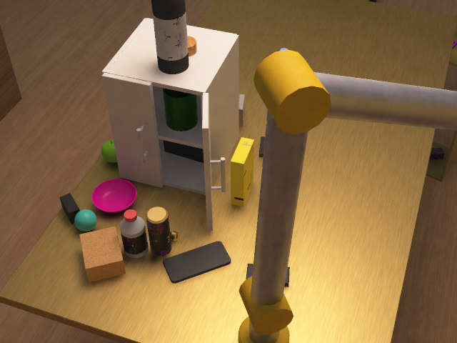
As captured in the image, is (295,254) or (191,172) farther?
(191,172)

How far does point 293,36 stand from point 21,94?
6.017 ft

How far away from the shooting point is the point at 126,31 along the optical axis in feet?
13.012

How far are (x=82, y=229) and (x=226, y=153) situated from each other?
0.452m

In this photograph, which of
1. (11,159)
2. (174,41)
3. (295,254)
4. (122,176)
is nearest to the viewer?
(174,41)

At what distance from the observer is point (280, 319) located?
130.2 centimetres

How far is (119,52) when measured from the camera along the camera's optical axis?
1626 millimetres

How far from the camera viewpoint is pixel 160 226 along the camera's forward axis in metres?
1.528

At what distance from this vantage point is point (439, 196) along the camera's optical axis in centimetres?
296.6

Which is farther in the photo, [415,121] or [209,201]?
[209,201]

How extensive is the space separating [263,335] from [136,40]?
2.655ft

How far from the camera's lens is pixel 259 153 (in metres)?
1.853

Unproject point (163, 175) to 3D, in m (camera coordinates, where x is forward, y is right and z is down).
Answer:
(1.797, -0.180, 0.011)

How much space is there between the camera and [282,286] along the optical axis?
1.258 m

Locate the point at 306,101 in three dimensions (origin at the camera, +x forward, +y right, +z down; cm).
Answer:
(91.3, 11.1, -9.8)

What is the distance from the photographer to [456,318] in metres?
2.510

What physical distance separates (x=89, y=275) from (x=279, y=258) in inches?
22.18
